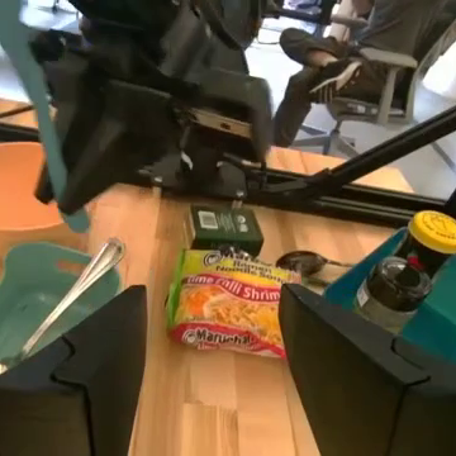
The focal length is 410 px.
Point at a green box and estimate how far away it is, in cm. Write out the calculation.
Location: (226, 224)
Endpoints: (194, 231), (260, 231)
Span in pixels = 260 - 194 = 66 px
True span ≈ 7.7 cm
Depth = focal length × true span / span in pixels = 410 × 7.7 / 66 = 47.8 cm
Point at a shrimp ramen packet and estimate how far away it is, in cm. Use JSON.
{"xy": [231, 302], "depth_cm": 36.7}
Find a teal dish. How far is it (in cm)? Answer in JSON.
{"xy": [17, 323], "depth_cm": 35.4}
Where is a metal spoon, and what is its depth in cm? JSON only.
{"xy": [107, 259], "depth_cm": 34.7}
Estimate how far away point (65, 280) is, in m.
0.371
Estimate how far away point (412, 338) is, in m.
0.416
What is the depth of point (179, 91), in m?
0.219
